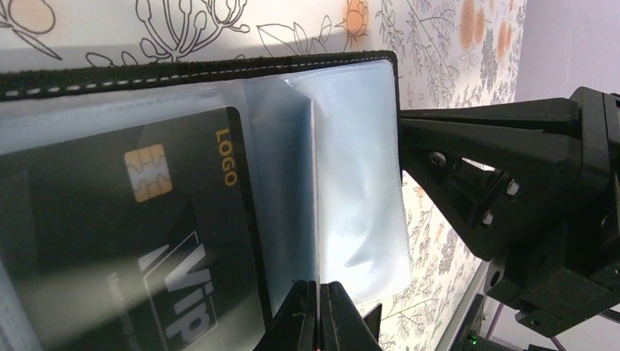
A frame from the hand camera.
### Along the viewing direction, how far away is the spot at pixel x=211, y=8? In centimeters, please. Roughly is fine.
It's roughly 9 centimeters from the lens.

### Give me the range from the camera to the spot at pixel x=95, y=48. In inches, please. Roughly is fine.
3 inches from the camera.

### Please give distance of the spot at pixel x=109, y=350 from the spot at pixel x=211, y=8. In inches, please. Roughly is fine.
Around 3 inches.

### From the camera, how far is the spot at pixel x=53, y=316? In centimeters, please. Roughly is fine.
The spot at pixel x=53, y=316 sits about 6 centimeters away.

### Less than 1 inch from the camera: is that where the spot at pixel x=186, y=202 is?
No.

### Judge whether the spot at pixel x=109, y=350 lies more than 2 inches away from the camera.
Yes.

